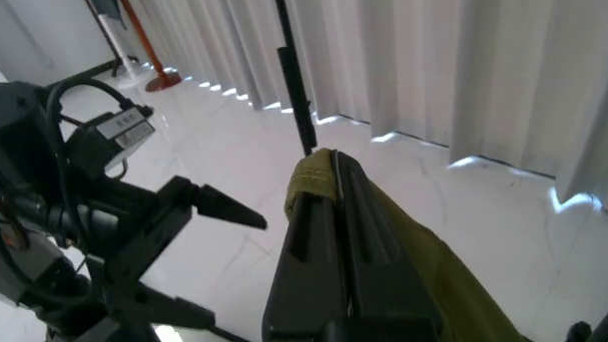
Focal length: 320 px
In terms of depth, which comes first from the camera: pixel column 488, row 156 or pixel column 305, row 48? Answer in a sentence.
Weighing pixel column 488, row 156 against pixel column 305, row 48 for camera distance, the nearer is pixel column 488, row 156.
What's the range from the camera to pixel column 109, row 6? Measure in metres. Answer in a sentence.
Along the camera's viewing axis, pixel column 109, row 6 is 2.71 metres out.
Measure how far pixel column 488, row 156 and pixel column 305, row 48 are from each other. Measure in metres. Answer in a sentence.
The direct distance between pixel column 488, row 156 and pixel column 305, row 48 works out to 1.00 metres.
